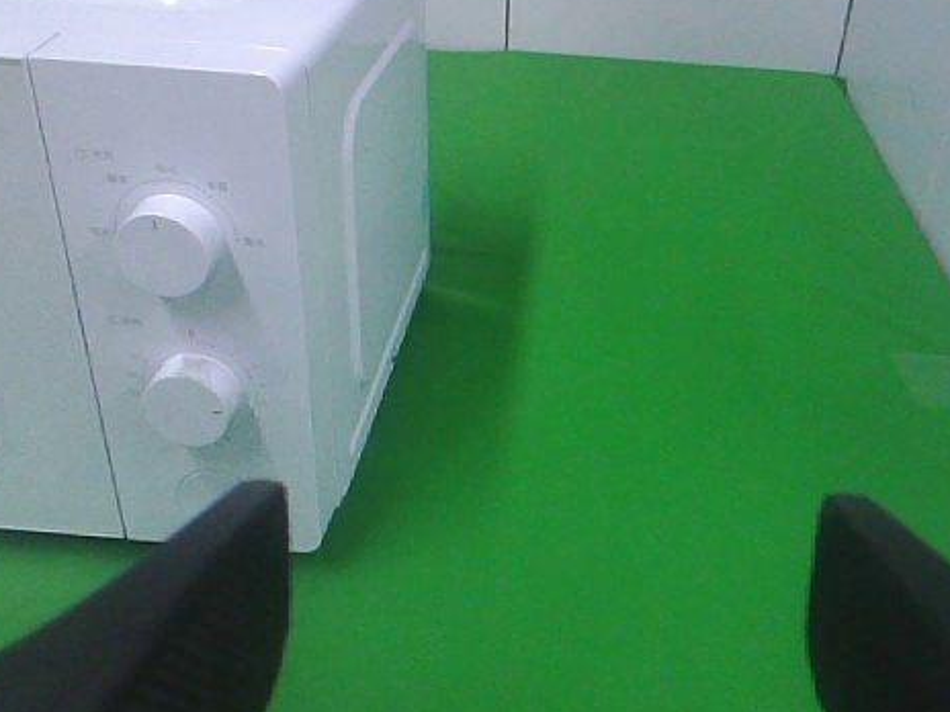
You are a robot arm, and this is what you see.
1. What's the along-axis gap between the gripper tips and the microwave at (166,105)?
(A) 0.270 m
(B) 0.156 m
(A) 0.270 m
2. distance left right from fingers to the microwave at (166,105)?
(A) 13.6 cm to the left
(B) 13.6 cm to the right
(A) 13.6 cm to the left
